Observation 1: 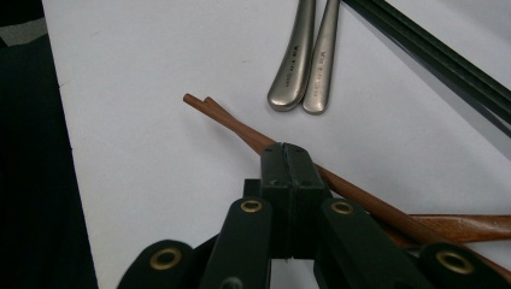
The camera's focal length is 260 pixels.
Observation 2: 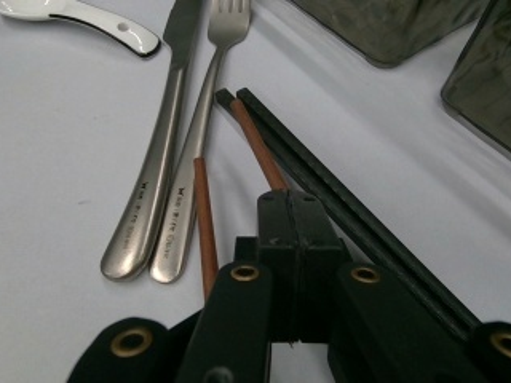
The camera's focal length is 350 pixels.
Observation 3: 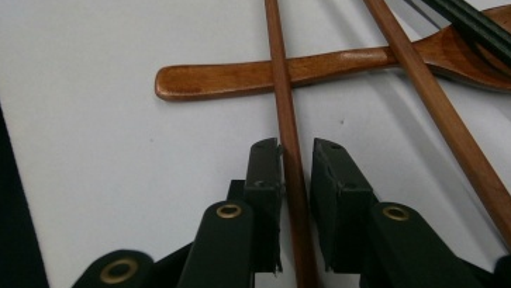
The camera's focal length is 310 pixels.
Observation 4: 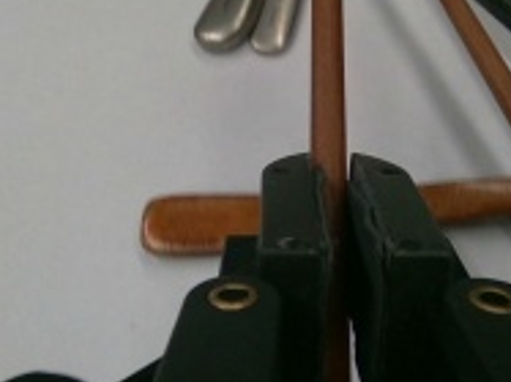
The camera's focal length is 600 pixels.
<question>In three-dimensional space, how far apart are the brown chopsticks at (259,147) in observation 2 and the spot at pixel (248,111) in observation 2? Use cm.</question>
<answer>That's roughly 3cm.</answer>
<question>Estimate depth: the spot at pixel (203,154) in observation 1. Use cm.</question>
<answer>I'd say 13cm.</answer>
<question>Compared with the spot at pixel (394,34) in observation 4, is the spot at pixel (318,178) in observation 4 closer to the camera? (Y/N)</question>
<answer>Y</answer>
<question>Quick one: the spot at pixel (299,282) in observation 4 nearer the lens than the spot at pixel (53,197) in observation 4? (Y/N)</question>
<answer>Y</answer>
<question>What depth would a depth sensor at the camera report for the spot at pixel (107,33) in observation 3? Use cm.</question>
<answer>Its depth is about 15cm.</answer>
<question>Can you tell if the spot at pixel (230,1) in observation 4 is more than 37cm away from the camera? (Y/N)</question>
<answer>N</answer>
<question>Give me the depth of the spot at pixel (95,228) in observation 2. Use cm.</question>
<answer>It's 14cm away.</answer>
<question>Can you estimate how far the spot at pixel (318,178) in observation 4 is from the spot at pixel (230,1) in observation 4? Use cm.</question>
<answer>Roughly 11cm in a straight line.</answer>
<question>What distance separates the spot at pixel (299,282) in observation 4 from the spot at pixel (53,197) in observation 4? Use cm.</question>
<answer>approx 11cm</answer>
